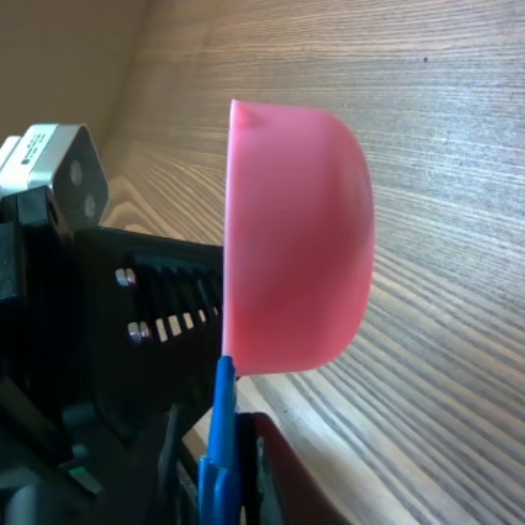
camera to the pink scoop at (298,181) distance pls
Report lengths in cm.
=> 10.7 centimeters
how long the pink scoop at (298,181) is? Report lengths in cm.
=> 6.6 centimeters
